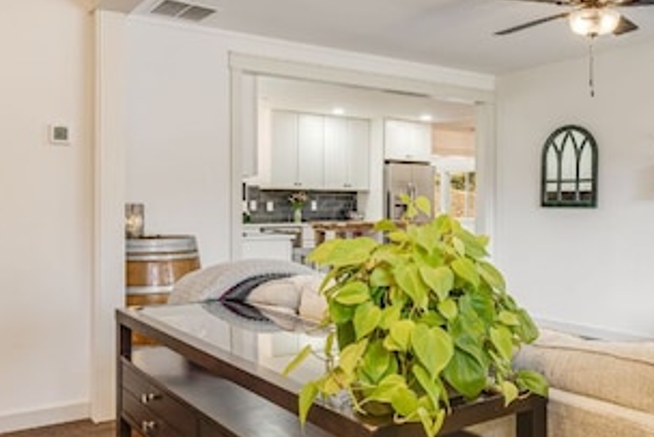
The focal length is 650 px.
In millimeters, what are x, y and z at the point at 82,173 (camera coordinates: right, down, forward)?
(-1240, -232, 3387)

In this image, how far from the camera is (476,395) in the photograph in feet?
3.50

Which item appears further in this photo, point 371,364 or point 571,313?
point 571,313

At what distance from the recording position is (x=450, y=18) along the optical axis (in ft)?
13.4

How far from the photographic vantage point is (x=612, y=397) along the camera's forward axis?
1.19 m

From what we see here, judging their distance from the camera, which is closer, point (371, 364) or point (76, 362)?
point (371, 364)

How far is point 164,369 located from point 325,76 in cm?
329

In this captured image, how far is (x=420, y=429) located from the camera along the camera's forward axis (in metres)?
1.00

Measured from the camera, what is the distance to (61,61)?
3.33 meters

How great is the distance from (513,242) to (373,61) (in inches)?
81.9

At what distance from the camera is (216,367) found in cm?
145

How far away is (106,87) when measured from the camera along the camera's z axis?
335 centimetres

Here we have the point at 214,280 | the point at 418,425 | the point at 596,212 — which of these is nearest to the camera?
the point at 418,425

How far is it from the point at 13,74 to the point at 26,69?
6cm

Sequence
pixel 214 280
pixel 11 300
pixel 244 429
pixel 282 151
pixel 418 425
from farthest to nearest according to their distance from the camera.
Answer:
pixel 282 151 > pixel 11 300 > pixel 214 280 > pixel 244 429 > pixel 418 425

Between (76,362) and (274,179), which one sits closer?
(76,362)

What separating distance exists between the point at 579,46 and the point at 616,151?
0.88 meters

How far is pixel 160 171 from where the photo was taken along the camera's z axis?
4.15m

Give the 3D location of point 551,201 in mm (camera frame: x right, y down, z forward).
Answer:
(1921, -148, 5452)

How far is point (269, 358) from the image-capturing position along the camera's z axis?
1.41m

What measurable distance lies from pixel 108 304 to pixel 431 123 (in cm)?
645

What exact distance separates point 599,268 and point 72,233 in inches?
154

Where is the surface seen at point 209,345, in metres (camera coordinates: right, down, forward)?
(-0.27, 0.30, 1.55)
